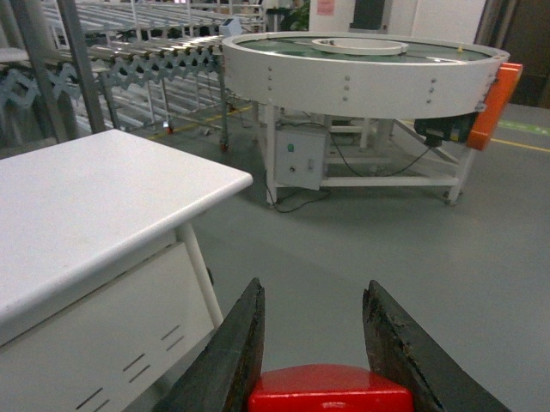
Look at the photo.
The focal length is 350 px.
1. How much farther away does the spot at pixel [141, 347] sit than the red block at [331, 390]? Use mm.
658 millimeters
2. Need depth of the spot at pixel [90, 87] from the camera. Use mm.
1162 millimeters
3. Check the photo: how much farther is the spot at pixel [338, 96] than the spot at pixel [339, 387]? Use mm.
1473 millimeters
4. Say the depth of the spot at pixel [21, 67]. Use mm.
1562 millimeters
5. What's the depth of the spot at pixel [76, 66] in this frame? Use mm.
1119 millimeters
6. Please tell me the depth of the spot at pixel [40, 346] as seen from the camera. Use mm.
571 millimeters
